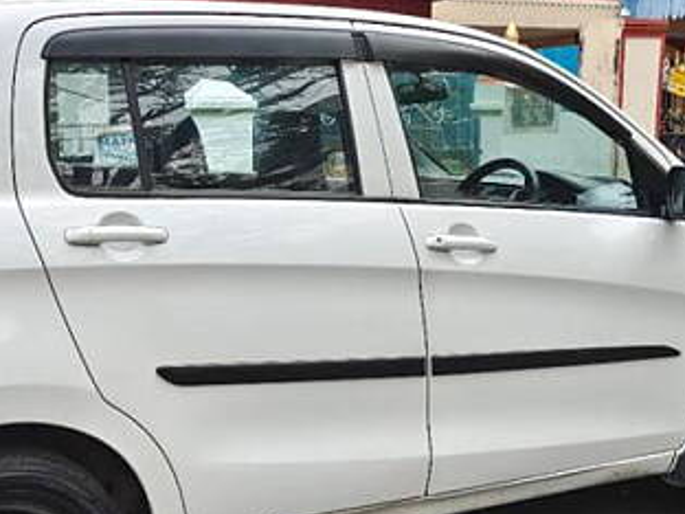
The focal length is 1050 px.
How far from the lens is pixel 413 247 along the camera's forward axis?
9.85 feet

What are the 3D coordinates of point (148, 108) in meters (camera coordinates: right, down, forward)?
(-0.52, -0.40, 2.78)

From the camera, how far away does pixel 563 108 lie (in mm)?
3561

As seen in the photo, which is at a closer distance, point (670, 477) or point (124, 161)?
point (124, 161)

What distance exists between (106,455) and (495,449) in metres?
1.20

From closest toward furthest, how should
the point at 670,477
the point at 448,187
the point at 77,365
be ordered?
the point at 77,365
the point at 448,187
the point at 670,477

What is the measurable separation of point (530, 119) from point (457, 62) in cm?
33

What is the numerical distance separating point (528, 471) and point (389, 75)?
1296 millimetres

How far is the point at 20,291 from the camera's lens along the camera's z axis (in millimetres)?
2508

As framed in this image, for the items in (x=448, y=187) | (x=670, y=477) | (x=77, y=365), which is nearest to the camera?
(x=77, y=365)

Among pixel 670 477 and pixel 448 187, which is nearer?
pixel 448 187

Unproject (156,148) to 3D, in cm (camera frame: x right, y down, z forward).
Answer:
(-49, -29, 277)

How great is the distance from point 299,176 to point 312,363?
1.72 feet

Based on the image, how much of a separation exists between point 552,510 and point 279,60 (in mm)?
2092

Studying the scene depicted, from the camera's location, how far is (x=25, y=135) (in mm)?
2593

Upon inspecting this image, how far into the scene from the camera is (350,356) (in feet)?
9.61

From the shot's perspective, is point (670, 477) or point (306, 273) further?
point (670, 477)

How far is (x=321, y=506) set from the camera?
2.98 meters

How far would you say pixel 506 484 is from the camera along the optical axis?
3300 millimetres

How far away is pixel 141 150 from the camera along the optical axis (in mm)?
2749

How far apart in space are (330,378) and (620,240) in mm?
1114

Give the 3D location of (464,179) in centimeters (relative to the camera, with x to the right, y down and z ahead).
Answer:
(38, -24, 330)

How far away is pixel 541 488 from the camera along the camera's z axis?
3.39 metres
